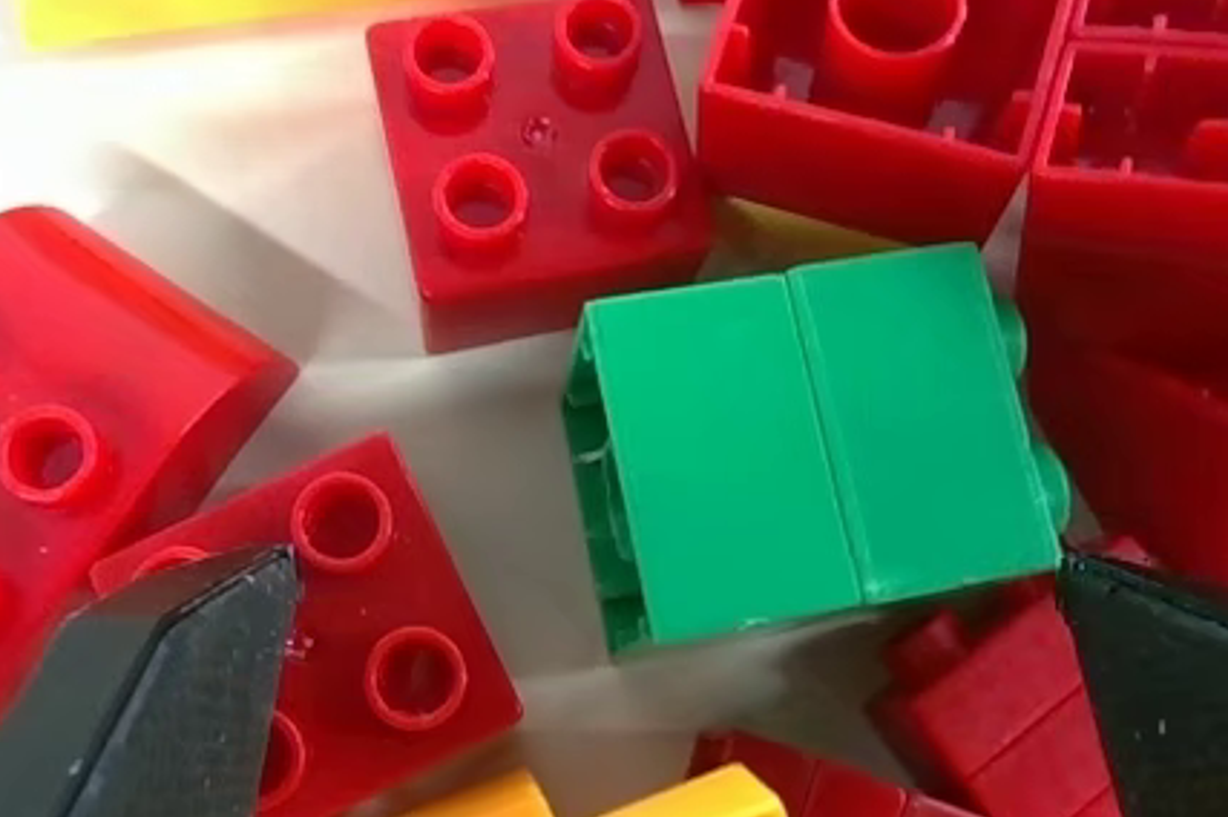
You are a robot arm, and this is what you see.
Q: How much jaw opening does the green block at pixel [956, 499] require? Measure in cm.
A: I'd estimate 1.9 cm.
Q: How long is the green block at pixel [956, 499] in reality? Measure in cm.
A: I'd guess 3.2 cm.
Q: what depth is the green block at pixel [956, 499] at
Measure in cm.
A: Somewhere near 10.1 cm.
